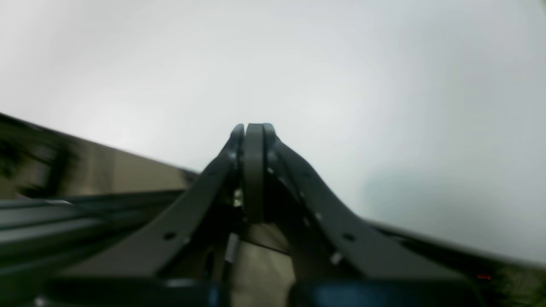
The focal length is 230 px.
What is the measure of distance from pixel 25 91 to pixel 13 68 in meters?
0.04

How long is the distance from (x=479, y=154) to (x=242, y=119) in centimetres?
19.2

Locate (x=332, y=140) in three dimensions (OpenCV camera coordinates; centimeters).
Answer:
(4.9, -1.2, 19.6)

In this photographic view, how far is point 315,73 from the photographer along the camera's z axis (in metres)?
0.21

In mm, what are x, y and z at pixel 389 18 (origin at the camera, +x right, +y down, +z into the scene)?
(103, -120, 207)

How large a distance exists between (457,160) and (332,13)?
16.5 cm

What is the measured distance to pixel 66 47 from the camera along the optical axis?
23.8cm

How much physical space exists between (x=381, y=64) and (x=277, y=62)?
3.57 inches

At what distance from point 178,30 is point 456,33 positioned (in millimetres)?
252

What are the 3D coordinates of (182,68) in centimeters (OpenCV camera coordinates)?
(-8.7, -8.1, 22.1)

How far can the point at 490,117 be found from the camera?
184 mm

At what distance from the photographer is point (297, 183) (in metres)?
0.08

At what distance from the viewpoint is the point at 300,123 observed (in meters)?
0.20

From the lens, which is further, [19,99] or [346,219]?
[19,99]

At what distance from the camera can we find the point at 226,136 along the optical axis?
0.678 feet

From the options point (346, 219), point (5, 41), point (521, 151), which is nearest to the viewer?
point (346, 219)

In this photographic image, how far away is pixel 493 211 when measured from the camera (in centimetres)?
17.4

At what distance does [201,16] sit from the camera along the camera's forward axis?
8.95 inches

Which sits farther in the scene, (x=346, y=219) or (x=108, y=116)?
(x=108, y=116)

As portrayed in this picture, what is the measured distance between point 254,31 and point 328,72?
0.08 meters

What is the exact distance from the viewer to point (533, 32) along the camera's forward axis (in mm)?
191

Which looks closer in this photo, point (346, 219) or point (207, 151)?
point (346, 219)

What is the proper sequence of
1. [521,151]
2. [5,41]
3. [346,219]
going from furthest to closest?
1. [5,41]
2. [521,151]
3. [346,219]
